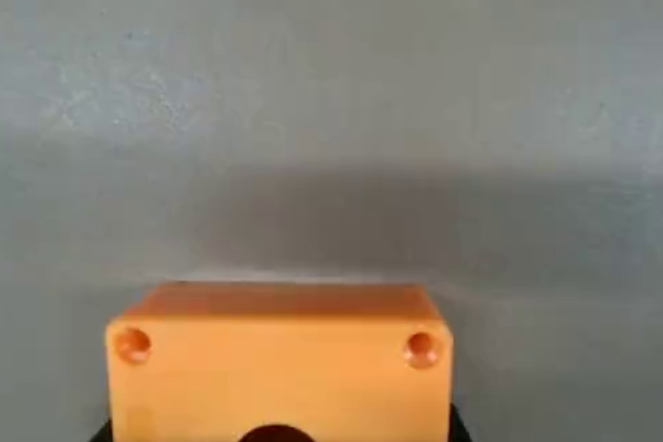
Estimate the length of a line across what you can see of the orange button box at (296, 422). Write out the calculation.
True size ≈ 7.3 cm
Edges: (111, 422), (448, 422)
Size in pixels = 448 - 111 = 337 px
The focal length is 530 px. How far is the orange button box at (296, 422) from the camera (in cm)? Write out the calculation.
Distance from the camera = focal length * true size / size in pixels = 530 * 7.3 / 337 = 11.5 cm
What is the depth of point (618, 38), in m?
0.132
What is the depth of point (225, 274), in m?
0.145
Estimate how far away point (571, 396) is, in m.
0.148
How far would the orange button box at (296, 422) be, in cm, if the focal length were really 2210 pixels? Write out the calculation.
Distance from the camera = focal length * true size / size in pixels = 2210 * 7.3 / 337 = 47.9 cm
